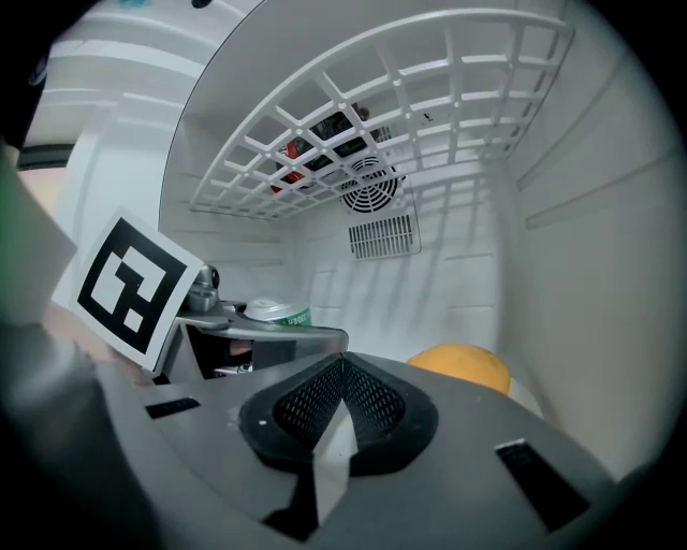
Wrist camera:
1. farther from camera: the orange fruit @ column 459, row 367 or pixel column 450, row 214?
Pixel column 450, row 214
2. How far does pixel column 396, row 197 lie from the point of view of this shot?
~19.0 centimeters
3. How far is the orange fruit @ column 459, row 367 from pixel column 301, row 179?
~22.8 centimeters
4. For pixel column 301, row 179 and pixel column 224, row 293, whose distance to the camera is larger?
Pixel column 224, row 293
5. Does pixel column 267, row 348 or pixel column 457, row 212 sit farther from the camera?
Pixel column 457, row 212
